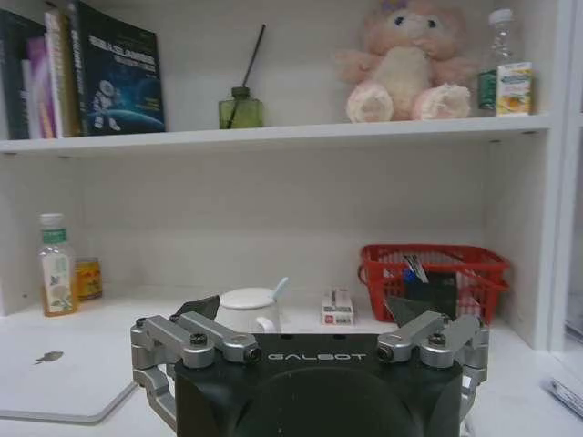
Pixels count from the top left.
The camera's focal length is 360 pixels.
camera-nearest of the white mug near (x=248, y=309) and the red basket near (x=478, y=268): white mug
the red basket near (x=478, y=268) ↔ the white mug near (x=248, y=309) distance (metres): 0.385
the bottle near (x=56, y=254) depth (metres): 0.696
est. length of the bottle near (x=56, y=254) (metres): 0.202
